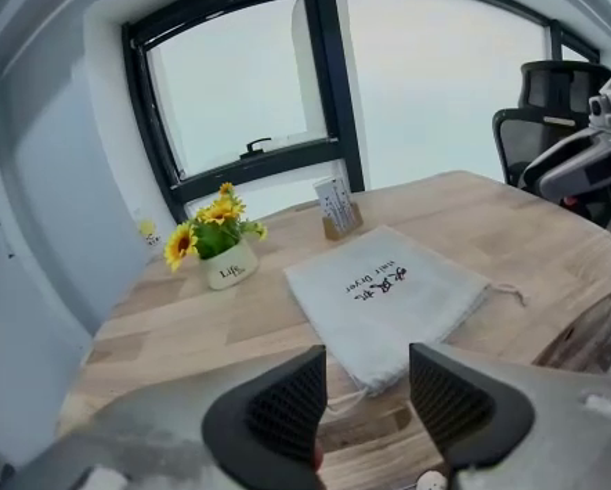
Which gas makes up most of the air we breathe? Nitrogen
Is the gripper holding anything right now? No, its jaws are open and nothing is between them.
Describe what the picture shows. A robot gripper faces a wooden table by a window, with a white drawstring cloth bag, a pot of yellow flowers and a small card holder on it, and an office chair behind.
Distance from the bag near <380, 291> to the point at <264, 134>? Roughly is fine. 942 millimetres.
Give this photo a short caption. Gripper over a wooden table
